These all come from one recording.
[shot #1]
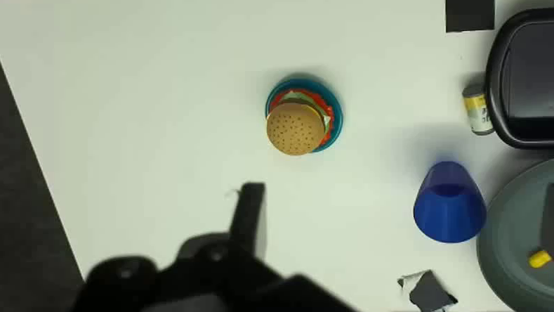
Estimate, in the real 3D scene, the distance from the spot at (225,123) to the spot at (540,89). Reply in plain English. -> It's about 38.6cm.
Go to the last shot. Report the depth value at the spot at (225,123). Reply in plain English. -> I'd estimate 69.3cm.
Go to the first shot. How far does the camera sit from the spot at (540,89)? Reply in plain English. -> 55.1cm from the camera.
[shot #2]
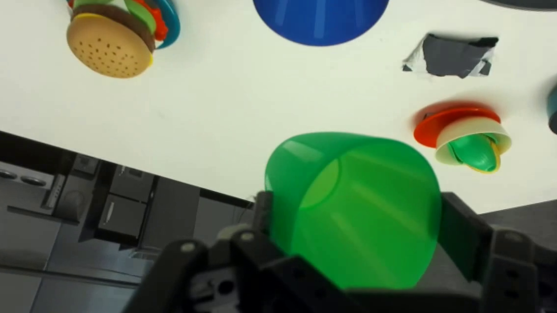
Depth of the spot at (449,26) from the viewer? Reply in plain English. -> I'd estimate 32.0cm.
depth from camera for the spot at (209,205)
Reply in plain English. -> Roughly 305.9cm from the viewpoint.
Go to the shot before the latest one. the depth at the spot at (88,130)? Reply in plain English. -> 76.3cm, roughly.
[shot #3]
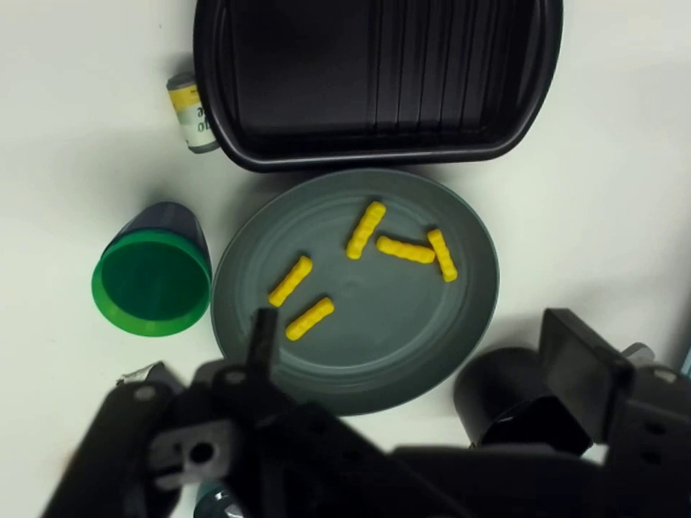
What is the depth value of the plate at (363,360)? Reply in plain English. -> Depth: 52.7cm.
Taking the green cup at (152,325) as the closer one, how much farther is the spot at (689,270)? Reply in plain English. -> Roughly 17.2cm.
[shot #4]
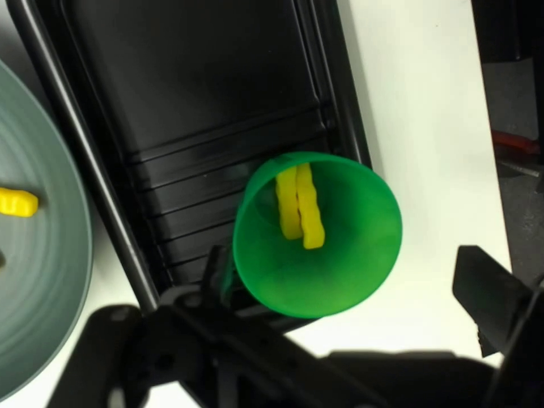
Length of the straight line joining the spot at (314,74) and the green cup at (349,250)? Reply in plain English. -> About 10.4cm apart.
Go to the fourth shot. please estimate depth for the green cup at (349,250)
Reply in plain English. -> Somewhere near 22.5cm.
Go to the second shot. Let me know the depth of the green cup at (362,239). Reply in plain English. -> About 18.7cm from the camera.
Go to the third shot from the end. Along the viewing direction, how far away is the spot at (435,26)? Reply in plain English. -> Around 32.3cm.
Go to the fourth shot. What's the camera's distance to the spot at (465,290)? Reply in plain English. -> Looks like 15.0cm.
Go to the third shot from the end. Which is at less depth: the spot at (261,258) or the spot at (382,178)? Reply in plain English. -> Should be the spot at (261,258).
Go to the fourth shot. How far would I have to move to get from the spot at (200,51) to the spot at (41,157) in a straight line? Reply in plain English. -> Around 11.0cm.
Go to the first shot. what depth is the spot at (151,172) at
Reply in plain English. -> About 76.6cm from the camera.
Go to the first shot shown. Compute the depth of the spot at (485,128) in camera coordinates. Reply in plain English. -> About 56.6cm.
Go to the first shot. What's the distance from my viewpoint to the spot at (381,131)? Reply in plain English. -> 63.3cm or so.
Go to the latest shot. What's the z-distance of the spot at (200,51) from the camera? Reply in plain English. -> Maybe 23.6cm.
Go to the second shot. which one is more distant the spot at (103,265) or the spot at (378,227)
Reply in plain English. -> The spot at (103,265) is farther.
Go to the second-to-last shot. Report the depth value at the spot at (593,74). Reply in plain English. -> Roughly 43.6cm.
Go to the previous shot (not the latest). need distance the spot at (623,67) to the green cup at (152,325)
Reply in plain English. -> They're about 42.0cm apart.
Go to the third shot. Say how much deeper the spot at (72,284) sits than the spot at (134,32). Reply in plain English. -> 8.2cm behind.
